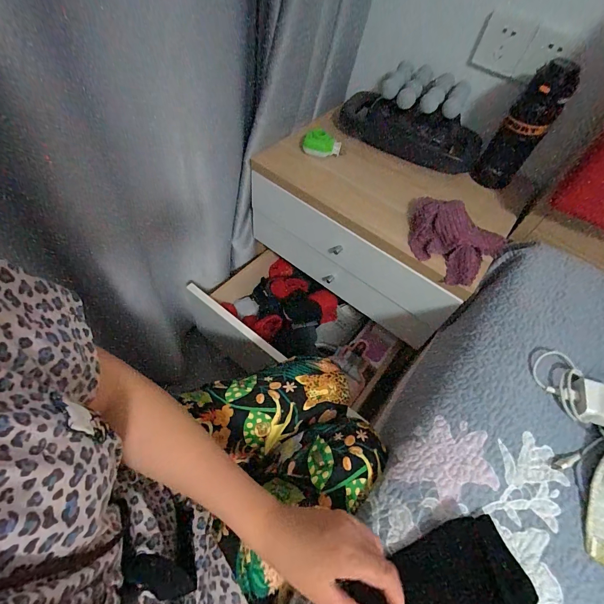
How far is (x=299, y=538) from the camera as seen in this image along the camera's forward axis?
287mm

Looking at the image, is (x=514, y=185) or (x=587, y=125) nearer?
(x=587, y=125)

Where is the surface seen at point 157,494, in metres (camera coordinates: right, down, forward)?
(-0.166, 0.222, 0.388)

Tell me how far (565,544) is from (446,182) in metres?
0.51

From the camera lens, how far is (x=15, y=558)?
0.17 metres

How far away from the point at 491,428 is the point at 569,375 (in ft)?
0.39

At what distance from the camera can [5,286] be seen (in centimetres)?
23.0

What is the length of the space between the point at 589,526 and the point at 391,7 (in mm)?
655

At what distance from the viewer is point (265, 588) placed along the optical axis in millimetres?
341

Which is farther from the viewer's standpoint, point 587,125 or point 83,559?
point 587,125

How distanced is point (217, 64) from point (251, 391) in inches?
14.11

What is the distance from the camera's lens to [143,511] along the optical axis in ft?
1.10

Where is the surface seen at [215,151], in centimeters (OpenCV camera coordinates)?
(-11.5, -20.0, 44.7)

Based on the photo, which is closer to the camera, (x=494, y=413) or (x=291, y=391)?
(x=494, y=413)

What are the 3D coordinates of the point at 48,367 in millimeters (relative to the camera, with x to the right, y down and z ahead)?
(-183, 47, 243)

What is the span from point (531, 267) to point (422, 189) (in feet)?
0.71

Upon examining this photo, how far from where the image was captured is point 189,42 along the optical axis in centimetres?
23.0

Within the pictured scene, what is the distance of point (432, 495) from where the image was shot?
342 millimetres

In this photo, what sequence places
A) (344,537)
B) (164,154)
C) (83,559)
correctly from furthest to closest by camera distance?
(164,154) → (344,537) → (83,559)

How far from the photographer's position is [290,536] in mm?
290

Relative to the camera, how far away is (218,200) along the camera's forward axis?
22.21 inches

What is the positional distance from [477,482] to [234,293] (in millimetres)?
553

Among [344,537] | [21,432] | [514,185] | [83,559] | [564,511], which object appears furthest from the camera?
[514,185]
